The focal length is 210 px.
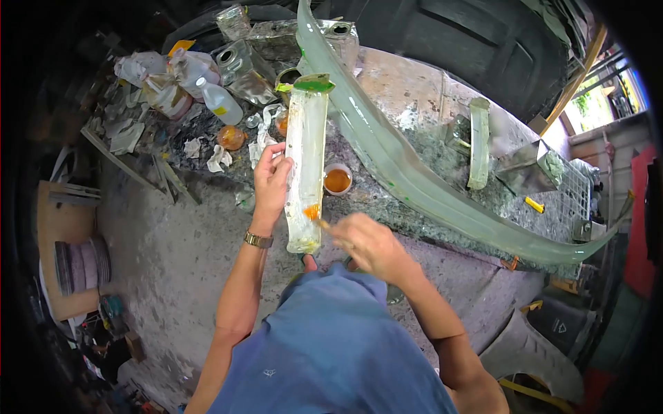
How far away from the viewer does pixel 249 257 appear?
315mm

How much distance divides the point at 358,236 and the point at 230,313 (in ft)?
0.833

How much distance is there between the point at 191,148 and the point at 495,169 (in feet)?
3.786

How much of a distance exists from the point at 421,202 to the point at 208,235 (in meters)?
1.580

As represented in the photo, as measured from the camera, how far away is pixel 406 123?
0.670 meters

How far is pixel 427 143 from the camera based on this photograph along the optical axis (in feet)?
2.177

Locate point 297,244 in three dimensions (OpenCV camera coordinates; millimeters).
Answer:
(-68, 55, 348)

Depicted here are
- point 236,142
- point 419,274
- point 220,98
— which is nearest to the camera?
point 419,274

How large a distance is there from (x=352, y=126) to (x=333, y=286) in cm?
39.0

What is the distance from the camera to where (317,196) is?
1.198 feet

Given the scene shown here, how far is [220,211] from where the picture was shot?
151.9 cm

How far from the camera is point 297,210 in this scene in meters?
0.348

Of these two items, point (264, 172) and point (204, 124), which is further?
point (204, 124)

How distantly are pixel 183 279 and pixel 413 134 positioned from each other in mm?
2034

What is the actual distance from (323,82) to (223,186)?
1.490 metres

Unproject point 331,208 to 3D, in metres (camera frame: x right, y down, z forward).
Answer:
(-0.022, -0.009, 0.660)

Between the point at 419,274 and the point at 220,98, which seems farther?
the point at 220,98

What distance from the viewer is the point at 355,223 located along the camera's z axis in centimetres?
27.9

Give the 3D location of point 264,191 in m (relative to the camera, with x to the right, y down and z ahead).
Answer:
(-0.115, -0.031, 0.315)

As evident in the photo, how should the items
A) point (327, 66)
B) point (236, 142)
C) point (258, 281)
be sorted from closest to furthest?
point (258, 281) → point (327, 66) → point (236, 142)

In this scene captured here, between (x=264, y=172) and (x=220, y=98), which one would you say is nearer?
(x=264, y=172)

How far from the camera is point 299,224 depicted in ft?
1.140

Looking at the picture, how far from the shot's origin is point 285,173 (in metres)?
0.319
